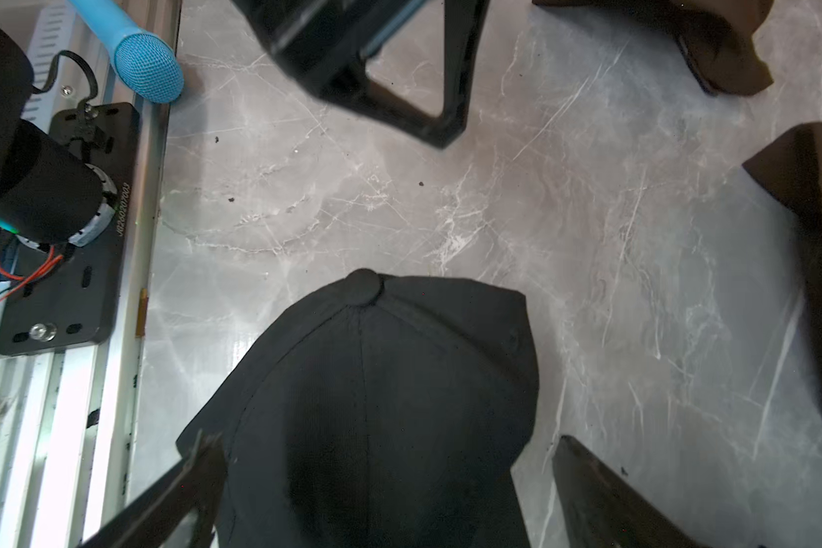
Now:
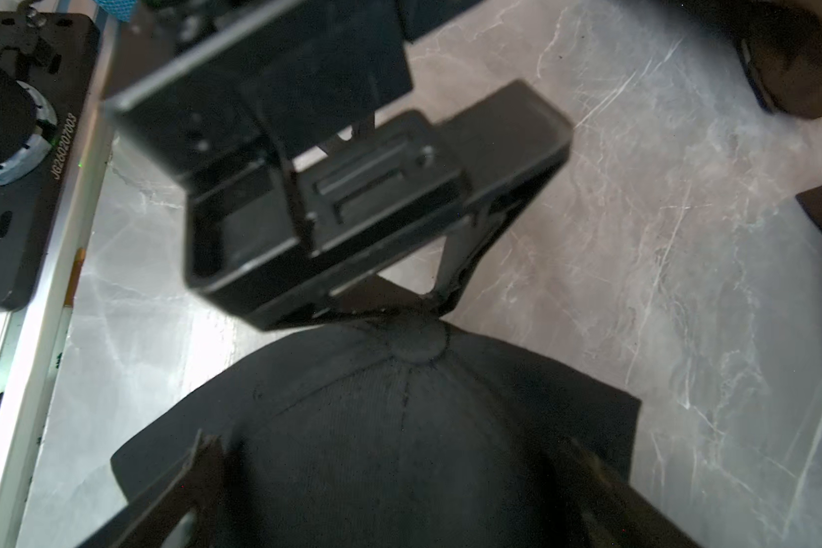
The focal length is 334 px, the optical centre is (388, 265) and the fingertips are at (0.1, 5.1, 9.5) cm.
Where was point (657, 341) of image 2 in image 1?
[627, 305]
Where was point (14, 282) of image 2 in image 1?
[99, 320]
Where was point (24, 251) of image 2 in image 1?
[104, 295]
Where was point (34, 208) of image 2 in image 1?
[108, 261]
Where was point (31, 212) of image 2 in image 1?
[106, 264]
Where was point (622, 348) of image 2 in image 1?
[596, 315]
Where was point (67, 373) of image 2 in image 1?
[147, 386]
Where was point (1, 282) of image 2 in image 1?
[90, 322]
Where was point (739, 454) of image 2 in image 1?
[707, 392]
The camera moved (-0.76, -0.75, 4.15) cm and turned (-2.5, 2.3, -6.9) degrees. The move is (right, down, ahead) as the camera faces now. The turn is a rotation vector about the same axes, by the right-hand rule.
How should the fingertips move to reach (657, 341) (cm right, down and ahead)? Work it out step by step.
Same point in image 1: (627, 305)
Lens distortion: small
Without the rotation = (627, 305) rotated by (2.5, -2.3, 6.9) degrees = (601, 316)
Disparity in x = 601 - 657 = -56 px
Pixels from centre = 601 - 388 = 213 px
Depth = (focal length * move right - pixels from centre * move ahead) / disparity = (334 * (-0.76) - 213 * 4.15) / (-56) = (-253.84 - 883.95) / (-56) = -1137.79 / (-56) = 20.3 cm
Right of the camera ~ 16.4 cm
Down from the camera ~ 4.3 cm
From the fingertips = (right, down, depth) - fingertips = (16.4, 4.3, 20.3) - (0.1, 5.1, 9.5) = (16.3, -0.8, 10.8) cm
Would the fingertips close on that exact spot? no
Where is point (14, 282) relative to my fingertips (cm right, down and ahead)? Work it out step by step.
Same point in image 1: (99, 320)
Lens distortion: small
Without the rotation = (99, 320) rotated by (2.5, -2.3, 6.9) degrees = (72, 270)
Disparity in x = 72 - 14 = 58 px
Pixels from centre = 72 - 388 = -316 px
Depth = (focal length * move right - pixels from centre * move ahead) / disparity = (334 * (-0.76) - (-316) * 4.15) / 58 = (-253.84 - (-1311.4)) / 58 = 1057.56 / 58 = 18.2 cm
Right of the camera = (x - centre x) * depth / focal length = (14 - 388) * 18.2 / 334 = -20.4 cm
Down from the camera = (y - centre y) * depth / focal length = (282 - 265) * 18.2 / 334 = 0.9 cm
From the fingertips = (right, down, depth) - fingertips = (-20.4, 0.9, 18.2) - (0.1, 5.1, 9.5) = (-20.5, -4.2, 8.7) cm
Would the fingertips close on that exact spot? no
